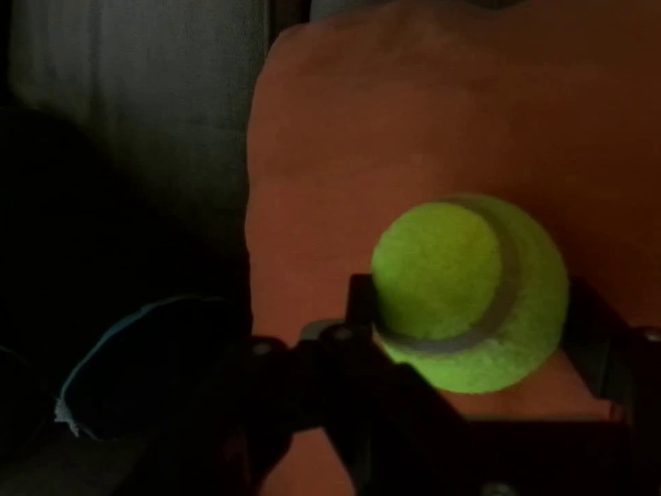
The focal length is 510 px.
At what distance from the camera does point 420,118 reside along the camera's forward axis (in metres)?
0.210

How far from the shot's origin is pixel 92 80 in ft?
2.007

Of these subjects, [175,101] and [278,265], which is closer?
[278,265]

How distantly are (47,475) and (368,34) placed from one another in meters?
0.447

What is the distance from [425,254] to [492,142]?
6.6 cm

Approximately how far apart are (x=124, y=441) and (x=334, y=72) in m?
0.394

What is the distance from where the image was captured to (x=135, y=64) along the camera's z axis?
56.3 cm

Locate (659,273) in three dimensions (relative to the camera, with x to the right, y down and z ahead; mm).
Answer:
(104, 8, 152)

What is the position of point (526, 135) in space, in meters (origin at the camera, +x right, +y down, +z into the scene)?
(0.071, -0.041, 0.178)

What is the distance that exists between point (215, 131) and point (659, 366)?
463 millimetres

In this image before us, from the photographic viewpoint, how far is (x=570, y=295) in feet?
0.483

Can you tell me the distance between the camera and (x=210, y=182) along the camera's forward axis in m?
0.514

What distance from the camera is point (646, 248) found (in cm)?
15.4

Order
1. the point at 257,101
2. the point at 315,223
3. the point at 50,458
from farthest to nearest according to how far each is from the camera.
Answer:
the point at 50,458 → the point at 257,101 → the point at 315,223

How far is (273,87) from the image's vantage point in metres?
0.313

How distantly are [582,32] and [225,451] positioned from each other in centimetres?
18.6

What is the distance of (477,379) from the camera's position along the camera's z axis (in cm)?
14.4

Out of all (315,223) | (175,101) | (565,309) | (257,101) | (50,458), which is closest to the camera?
(565,309)

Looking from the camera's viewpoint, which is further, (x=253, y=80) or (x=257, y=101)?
(x=253, y=80)

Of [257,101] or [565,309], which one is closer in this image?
[565,309]

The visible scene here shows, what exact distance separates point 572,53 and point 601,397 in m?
0.124

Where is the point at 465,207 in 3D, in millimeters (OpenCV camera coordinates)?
(41, -12, 150)

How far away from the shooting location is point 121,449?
481 mm
